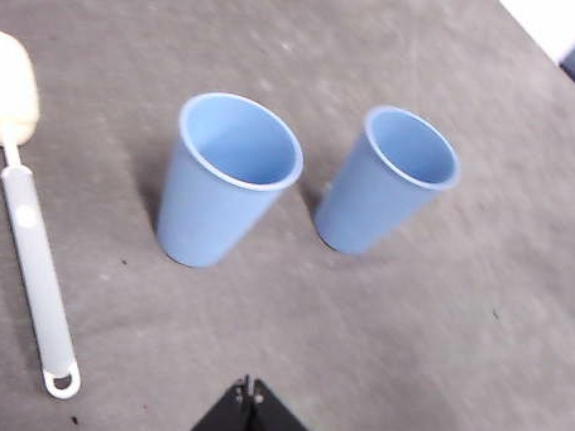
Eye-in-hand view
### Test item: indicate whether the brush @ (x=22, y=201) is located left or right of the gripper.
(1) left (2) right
(1)

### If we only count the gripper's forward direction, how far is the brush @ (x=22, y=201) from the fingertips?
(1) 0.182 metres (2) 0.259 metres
(2)

